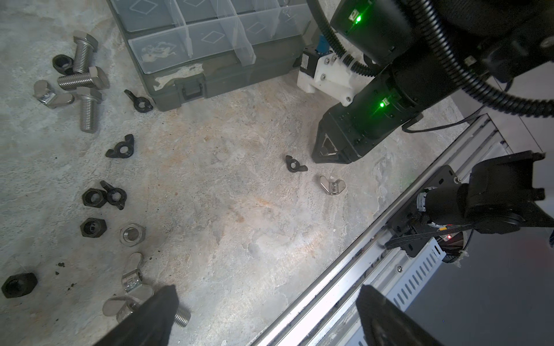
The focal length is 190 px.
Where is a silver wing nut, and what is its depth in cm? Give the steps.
Location: (331, 185)
Edges: (319, 183), (345, 188)
Size in the image = sqrt((345 - 319)^2 + (188 - 183)^2) = 26 px
True size ≈ 4.7 cm
Distance = focal length * true size / size in the image = 190 * 4.7 / 26 = 34.3 cm
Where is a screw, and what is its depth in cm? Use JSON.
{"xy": [183, 316], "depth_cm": 24.2}
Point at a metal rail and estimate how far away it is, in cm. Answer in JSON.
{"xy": [345, 270], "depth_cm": 30.8}
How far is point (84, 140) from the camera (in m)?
0.251
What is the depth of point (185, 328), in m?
0.241
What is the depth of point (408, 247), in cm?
33.3
